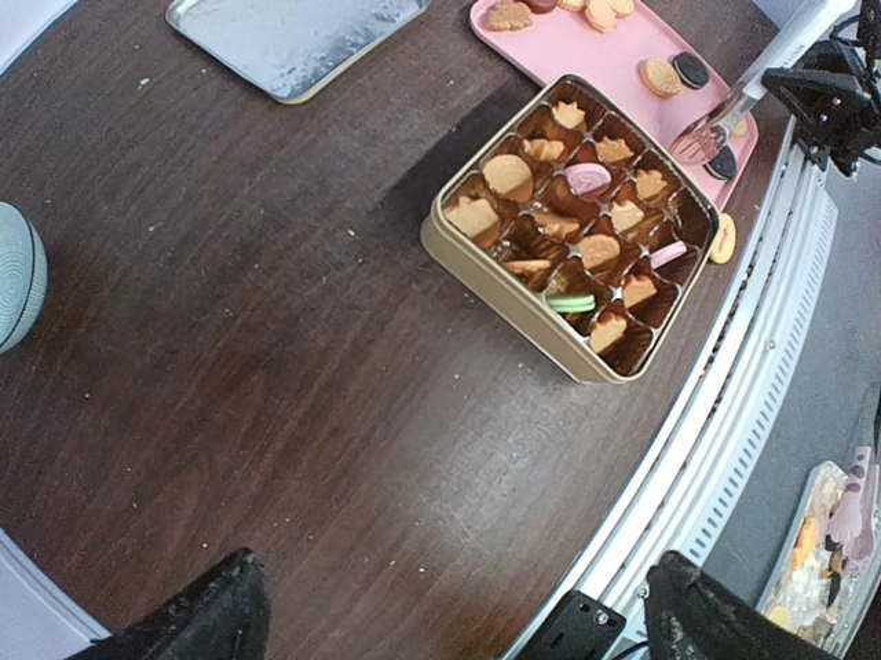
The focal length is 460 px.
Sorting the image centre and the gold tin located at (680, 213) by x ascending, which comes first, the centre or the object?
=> the centre
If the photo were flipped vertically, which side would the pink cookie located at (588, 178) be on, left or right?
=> right
